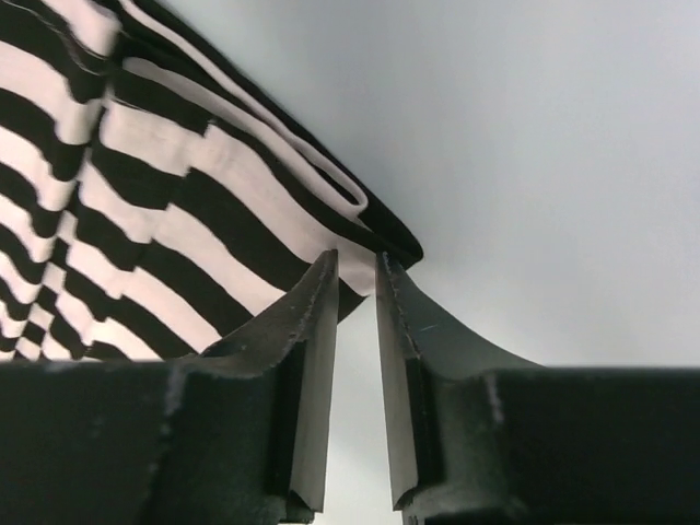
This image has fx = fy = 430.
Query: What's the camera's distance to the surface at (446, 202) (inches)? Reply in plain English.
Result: The depth is 6.1 inches.
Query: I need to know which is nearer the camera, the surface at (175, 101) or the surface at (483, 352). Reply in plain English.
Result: Should be the surface at (483, 352).
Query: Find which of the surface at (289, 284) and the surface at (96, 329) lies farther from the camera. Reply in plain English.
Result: Farther: the surface at (96, 329)
